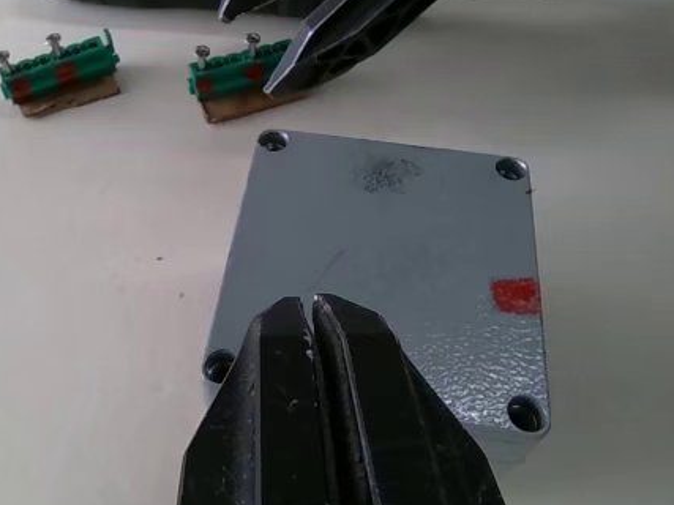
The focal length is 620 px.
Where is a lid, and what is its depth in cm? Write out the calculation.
Location: (390, 262)
Edges: (231, 247), (541, 320)
Size in pixels = sqrt((541 - 231)^2 + (320 - 247)^2) = 318 px
Actual size ≈ 7.2 cm
Distance from the camera = focal length * actual size / size in pixels = 620 * 7.2 / 318 = 14.0 cm
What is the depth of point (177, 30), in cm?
28.6
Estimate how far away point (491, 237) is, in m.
0.149
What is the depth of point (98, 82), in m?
0.263
